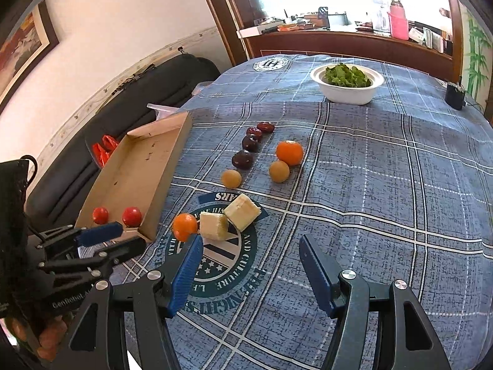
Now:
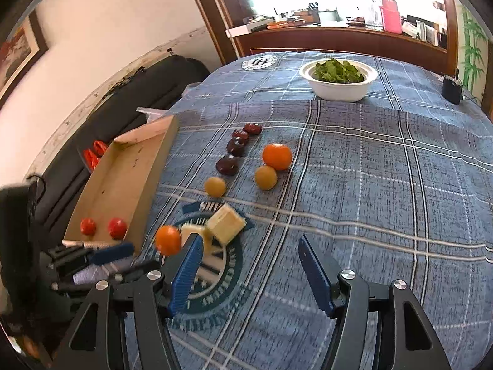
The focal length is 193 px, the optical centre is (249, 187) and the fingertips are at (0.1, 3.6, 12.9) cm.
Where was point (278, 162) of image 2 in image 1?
[291, 158]
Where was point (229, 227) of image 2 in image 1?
[244, 215]
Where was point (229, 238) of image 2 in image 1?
[245, 225]
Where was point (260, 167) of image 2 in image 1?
[273, 162]
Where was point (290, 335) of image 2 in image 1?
[300, 315]
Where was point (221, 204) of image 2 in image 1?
[237, 195]
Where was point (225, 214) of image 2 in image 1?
[242, 203]
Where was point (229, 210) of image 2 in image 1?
[245, 199]
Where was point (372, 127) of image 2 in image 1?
[377, 129]
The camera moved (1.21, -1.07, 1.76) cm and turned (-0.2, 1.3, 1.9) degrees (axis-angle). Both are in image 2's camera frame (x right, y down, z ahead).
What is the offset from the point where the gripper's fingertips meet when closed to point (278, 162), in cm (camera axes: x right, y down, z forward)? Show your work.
In image 1: (291, 158)
Lens distortion: small
Corrected for the turn = (291, 158) rotated by (0.2, -1.3, -1.9) degrees = (285, 156)
Disparity in x = 285 - 278 = 7 px, too small to triangulate
Depth by eye ≈ 22.1 cm
Right of the camera = (x - centre x) * depth / focal length = (278 - 249) * 22.1 / 193 = 3.3 cm
Down from the camera = (y - centre y) * depth / focal length = (162 - 187) * 22.1 / 193 = -2.9 cm
Offset = (right, down, depth) - fingertips = (3.3, -2.9, 22.1) - (0.1, 3.6, 12.9) = (3.2, -6.5, 9.2) cm
Would the fingertips close on that exact spot? no
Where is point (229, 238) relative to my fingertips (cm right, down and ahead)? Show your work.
In image 1: (245, 225)
Lens distortion: small
Corrected for the turn = (245, 225) rotated by (0.2, -1.3, -1.9) degrees = (242, 225)
Disparity in x = 242 - 229 = 13 px
Pixels from centre = 242 - 249 = -7 px
Depth = (focal length * move right - pixels from centre * move ahead) / disparity = (193 * 1.21 - (-7) * 1.76) / 13 = (233.53 - (-12.32)) / 13 = 245.85 / 13 = 18.9 cm
Right of the camera ≈ -2.0 cm
Down from the camera ≈ 5.2 cm
Offset = (right, down, depth) - fingertips = (-2.0, 5.2, 18.9) - (0.1, 3.6, 12.9) = (-2.1, 1.6, 6.0) cm
Would the fingertips close on that exact spot? no
